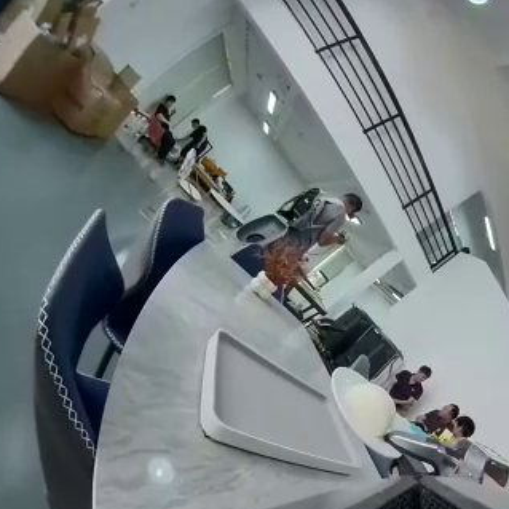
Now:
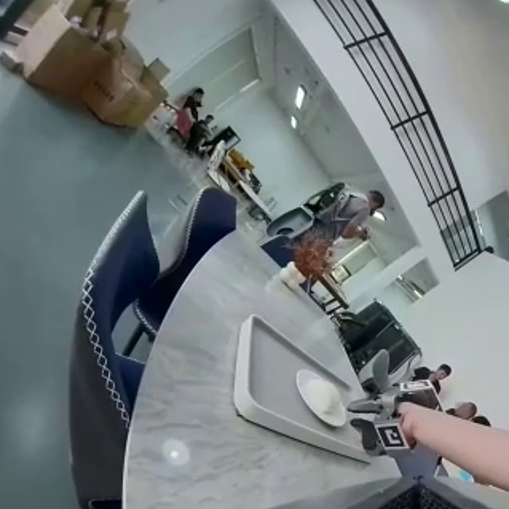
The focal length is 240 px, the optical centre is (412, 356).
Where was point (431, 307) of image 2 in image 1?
[410, 310]
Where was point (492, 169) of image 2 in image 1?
[465, 170]
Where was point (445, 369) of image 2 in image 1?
[425, 371]
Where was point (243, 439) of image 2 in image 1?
[212, 461]
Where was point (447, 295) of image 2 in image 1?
[425, 298]
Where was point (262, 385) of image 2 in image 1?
[231, 403]
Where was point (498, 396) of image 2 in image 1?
[481, 396]
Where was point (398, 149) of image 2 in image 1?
[371, 152]
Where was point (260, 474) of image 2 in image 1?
[232, 496]
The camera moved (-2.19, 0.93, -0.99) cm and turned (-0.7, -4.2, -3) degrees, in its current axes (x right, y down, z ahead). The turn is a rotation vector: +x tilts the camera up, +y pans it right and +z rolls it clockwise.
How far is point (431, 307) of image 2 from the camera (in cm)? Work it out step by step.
Match in image 1: (410, 310)
Lens distortion: small
With the camera's turn undone = (410, 310) rotated by (0.7, 4.2, 3) degrees = (430, 307)
Shift in x = 430 - 431 = -1 px, too small to triangulate
Depth by eye ≈ 459.7 cm
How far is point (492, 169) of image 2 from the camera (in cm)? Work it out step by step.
Match in image 1: (465, 170)
Lens distortion: too large to triangulate
Depth by eye ≈ 405.2 cm
